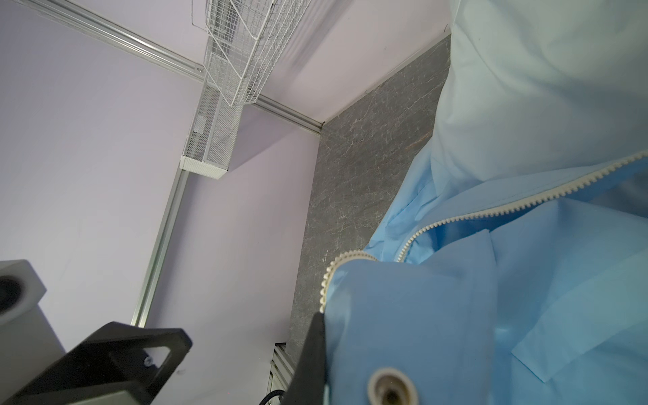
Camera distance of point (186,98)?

663 millimetres

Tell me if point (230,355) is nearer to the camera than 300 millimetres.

No

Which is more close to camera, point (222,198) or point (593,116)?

Point (593,116)

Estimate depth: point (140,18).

538 millimetres

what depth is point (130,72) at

606 millimetres

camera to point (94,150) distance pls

555 millimetres

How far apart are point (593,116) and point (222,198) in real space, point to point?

739 millimetres

